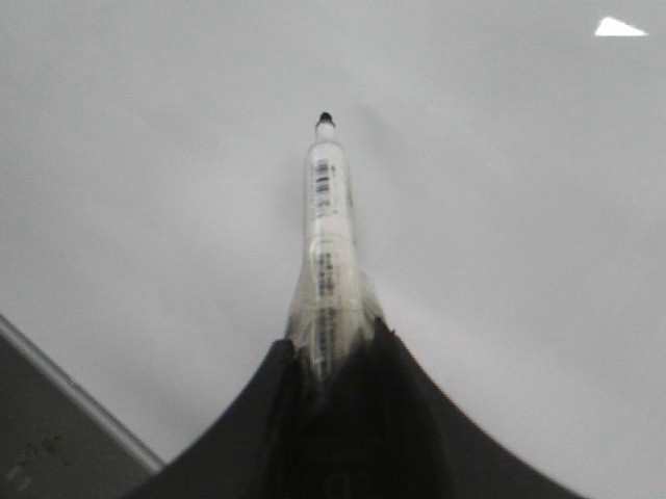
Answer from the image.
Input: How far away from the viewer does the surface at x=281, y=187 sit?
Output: The camera is 25.9 cm from the surface at x=281, y=187.
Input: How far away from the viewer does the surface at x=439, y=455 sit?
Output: The camera is 6.9 cm from the surface at x=439, y=455.
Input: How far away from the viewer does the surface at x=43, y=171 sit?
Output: The camera is 34.4 cm from the surface at x=43, y=171.
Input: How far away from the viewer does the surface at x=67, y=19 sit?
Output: The camera is 30.2 cm from the surface at x=67, y=19.
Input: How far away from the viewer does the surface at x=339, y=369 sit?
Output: The camera is 9.7 cm from the surface at x=339, y=369.
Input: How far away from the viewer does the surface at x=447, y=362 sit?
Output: The camera is 24.0 cm from the surface at x=447, y=362.
